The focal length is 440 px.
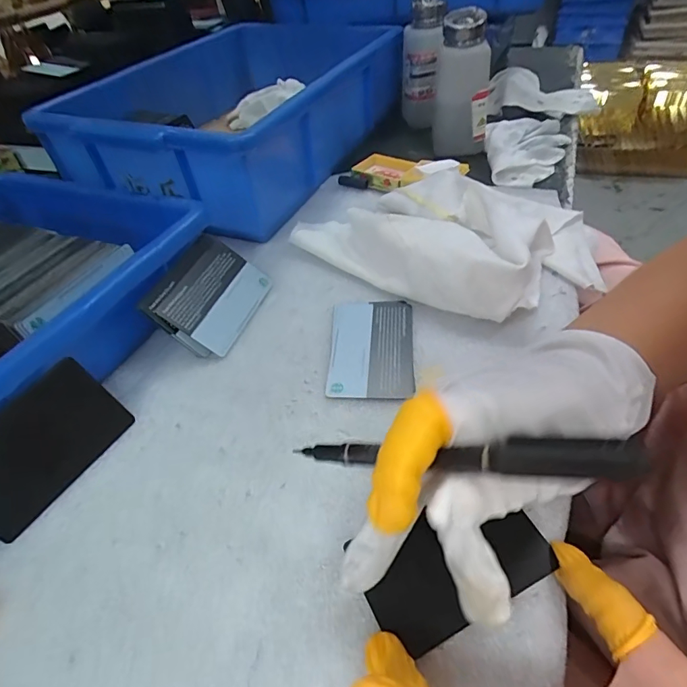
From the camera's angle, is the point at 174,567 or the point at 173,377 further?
the point at 173,377

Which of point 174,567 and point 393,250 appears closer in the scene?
point 174,567

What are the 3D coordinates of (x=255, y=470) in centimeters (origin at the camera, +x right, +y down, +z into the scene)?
(-4.9, 7.0, 24.4)

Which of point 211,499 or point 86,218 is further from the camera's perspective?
point 86,218

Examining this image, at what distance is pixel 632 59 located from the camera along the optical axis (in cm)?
204.0

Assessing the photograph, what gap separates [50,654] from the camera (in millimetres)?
189

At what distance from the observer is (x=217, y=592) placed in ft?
0.657

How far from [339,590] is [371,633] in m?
0.022

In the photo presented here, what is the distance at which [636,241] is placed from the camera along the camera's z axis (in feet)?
4.962

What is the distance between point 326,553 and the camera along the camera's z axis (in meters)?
0.209

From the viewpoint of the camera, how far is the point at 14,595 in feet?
0.681

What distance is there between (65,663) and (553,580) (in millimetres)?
214

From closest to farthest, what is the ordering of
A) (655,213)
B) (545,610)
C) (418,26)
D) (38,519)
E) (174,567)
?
(545,610) < (174,567) < (38,519) < (418,26) < (655,213)

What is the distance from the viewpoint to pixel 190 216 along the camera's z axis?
0.319m

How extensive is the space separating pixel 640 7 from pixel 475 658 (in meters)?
2.737

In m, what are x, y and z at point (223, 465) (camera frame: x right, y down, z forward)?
(-0.068, 0.069, 0.247)

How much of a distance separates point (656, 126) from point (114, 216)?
2.273 m

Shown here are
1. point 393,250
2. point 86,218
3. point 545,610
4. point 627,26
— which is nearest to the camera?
point 545,610

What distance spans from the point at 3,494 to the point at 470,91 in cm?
49.3

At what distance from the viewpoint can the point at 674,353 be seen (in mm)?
253

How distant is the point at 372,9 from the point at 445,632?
620mm

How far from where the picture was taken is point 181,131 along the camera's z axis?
330mm

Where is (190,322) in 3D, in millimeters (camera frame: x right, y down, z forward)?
(-104, -14, 300)
